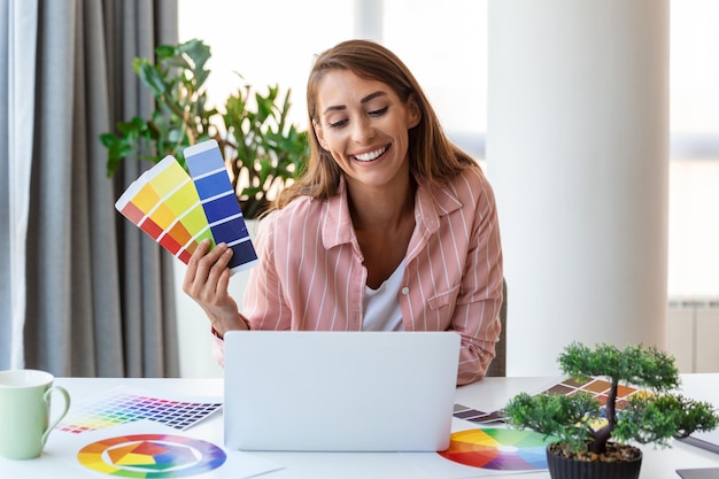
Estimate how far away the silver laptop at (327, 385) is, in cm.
124.1
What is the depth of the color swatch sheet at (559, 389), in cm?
152.9
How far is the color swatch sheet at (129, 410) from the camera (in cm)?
145.4
